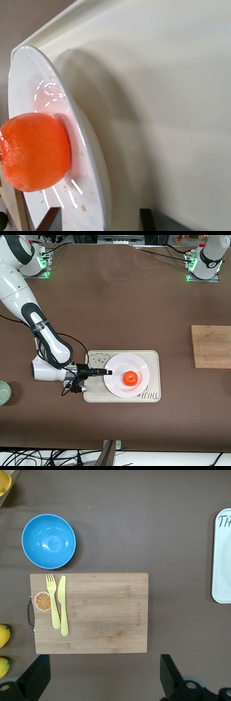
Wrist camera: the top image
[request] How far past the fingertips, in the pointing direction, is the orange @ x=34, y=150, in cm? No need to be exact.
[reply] 3 cm.
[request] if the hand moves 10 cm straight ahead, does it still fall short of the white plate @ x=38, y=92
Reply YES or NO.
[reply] NO.
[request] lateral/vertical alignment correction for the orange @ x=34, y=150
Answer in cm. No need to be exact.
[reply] Left 5 cm, up 4 cm.
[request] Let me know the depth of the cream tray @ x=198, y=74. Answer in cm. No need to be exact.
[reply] 10 cm.
